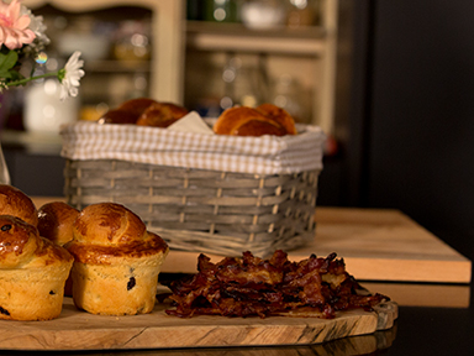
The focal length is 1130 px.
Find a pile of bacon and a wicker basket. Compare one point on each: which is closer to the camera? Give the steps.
Pile of bacon: pixel (269, 287), depth ≈ 96.9 cm
Wicker basket: pixel (204, 204), depth ≈ 116.6 cm
Comparison: 96.9 < 116.6
Closer to the camera: pile of bacon
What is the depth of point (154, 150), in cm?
116.4
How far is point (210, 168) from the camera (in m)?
1.153
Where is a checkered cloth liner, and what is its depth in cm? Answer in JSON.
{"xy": [196, 148], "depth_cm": 114.7}
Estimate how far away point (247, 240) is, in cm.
115.3
